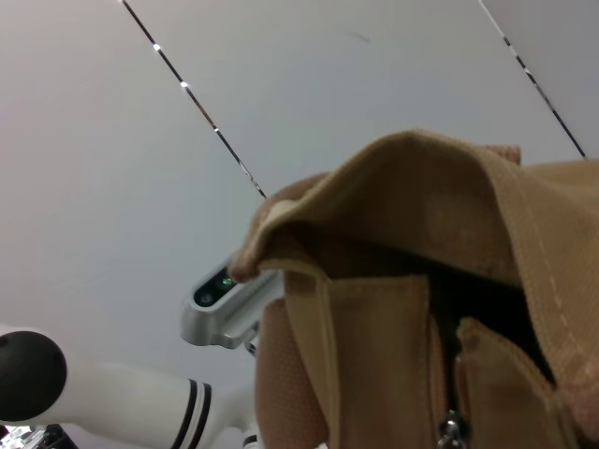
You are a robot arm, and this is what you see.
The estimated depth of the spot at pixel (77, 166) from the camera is 764 millimetres.
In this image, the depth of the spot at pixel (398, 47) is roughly 818 millimetres.
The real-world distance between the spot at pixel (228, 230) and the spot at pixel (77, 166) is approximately 218 millimetres.
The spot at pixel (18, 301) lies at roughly 751 millimetres from the camera.
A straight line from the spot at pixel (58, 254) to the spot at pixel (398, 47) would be 550 millimetres long.
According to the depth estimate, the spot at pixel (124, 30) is 775 millimetres from the camera.
